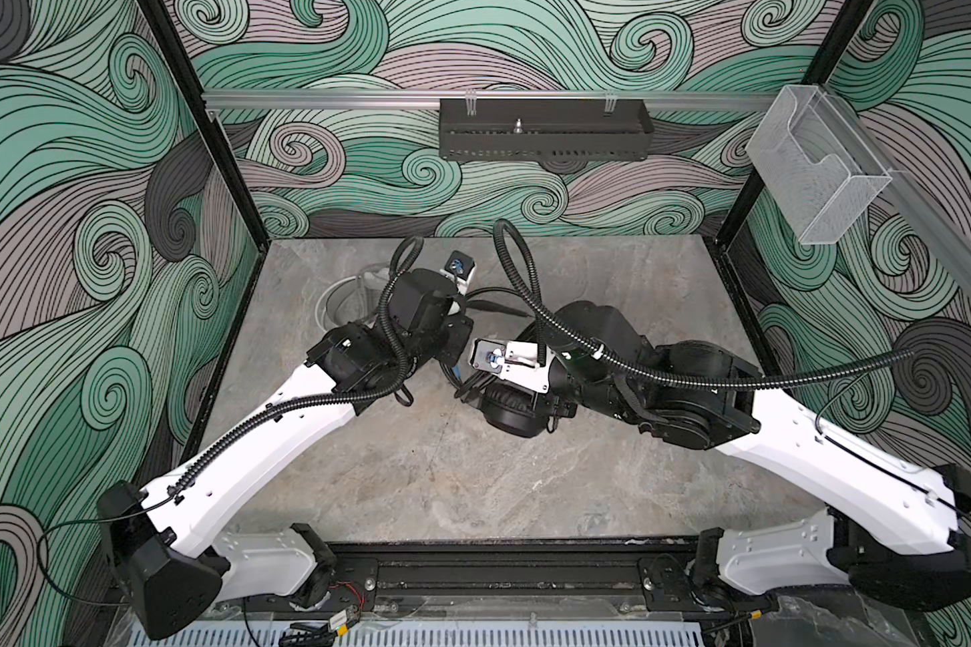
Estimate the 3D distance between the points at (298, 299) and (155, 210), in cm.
34.8
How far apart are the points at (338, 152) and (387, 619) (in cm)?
90.1
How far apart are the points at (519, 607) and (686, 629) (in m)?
0.245
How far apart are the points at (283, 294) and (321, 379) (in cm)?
73.4
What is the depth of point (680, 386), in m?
0.404
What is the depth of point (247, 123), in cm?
104.0
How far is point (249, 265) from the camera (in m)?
1.235
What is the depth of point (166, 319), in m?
0.903
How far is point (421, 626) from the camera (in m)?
0.712
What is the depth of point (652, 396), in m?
0.434
